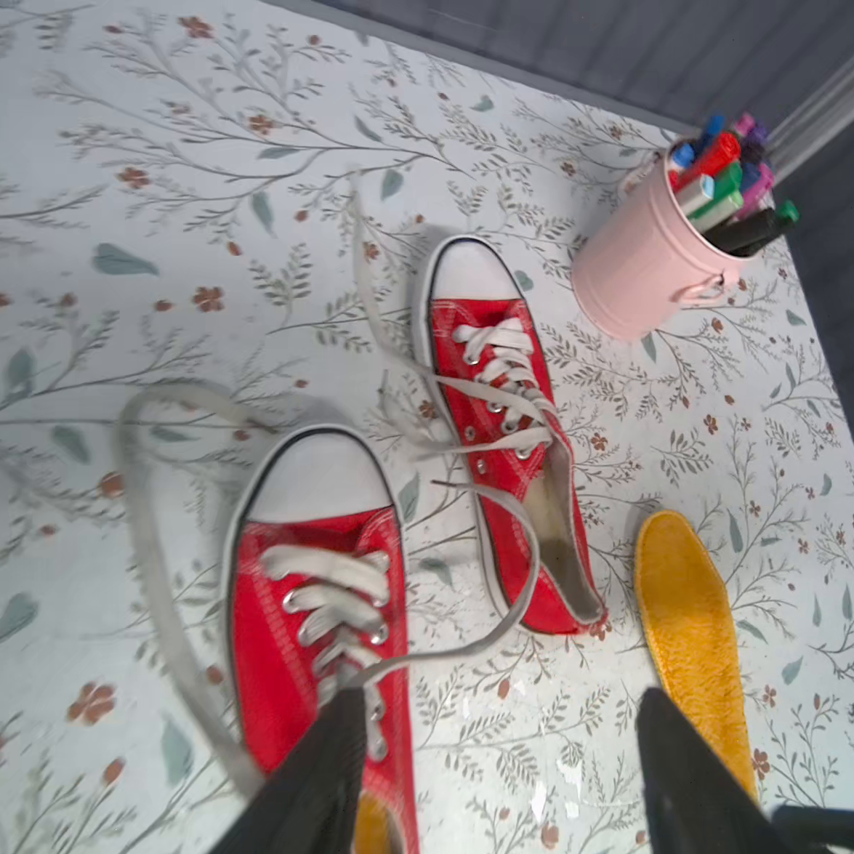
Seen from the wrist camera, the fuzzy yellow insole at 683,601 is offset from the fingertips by 137 millimetres to the right.
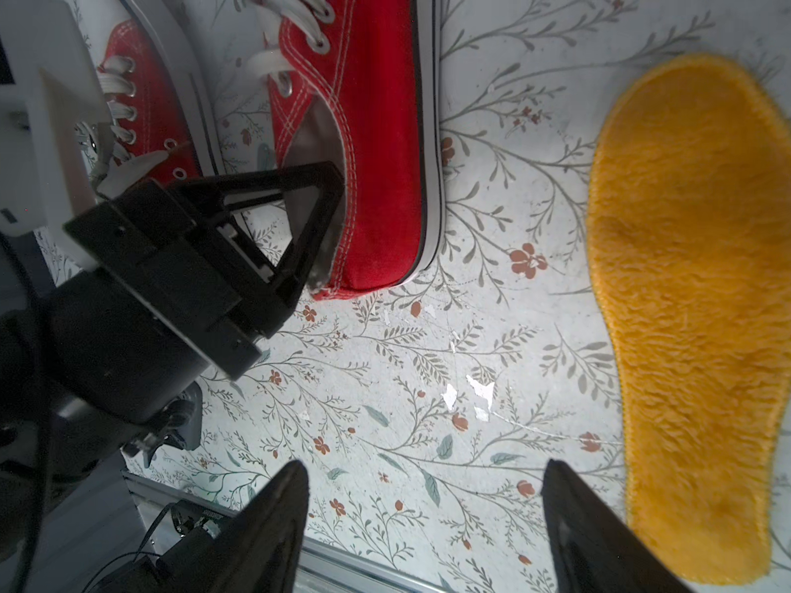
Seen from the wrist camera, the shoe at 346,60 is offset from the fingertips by 37 millimetres to the left.
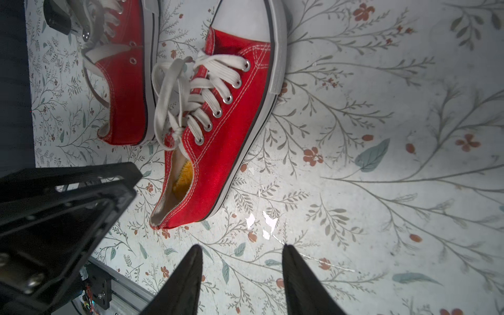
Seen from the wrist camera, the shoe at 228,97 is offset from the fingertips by 16 millimetres to the left.
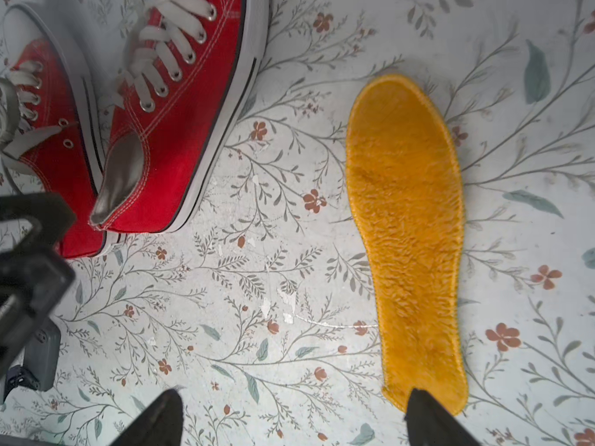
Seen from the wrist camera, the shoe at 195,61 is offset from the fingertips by 78 millimetres to the left.
